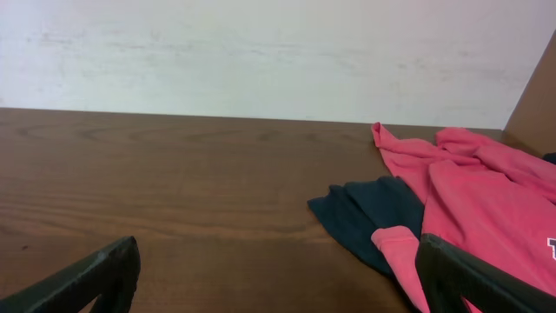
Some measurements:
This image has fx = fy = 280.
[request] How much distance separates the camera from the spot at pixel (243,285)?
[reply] 0.270 m
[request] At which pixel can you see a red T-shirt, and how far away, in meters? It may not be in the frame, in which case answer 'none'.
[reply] (486,200), 0.327 m
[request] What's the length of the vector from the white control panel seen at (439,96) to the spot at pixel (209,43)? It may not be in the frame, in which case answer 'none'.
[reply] none
